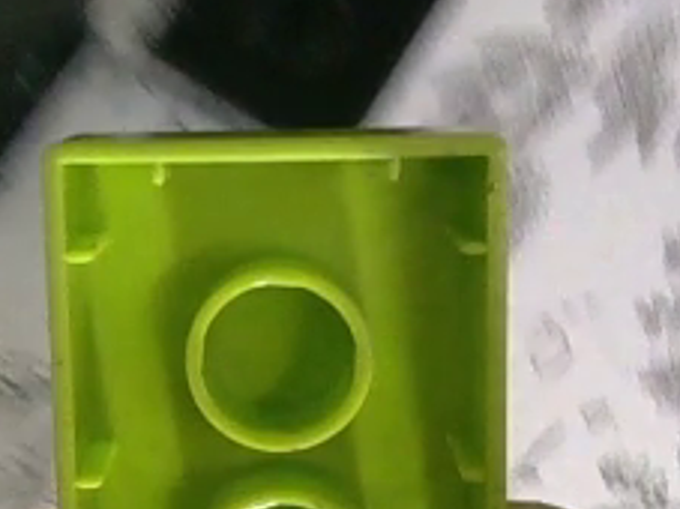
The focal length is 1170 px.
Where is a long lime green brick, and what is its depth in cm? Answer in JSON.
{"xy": [277, 306], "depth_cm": 8.9}
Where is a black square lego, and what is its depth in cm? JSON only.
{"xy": [304, 10], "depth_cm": 15.5}
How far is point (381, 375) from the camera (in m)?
0.090
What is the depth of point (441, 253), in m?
0.089
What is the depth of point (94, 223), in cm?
8.8
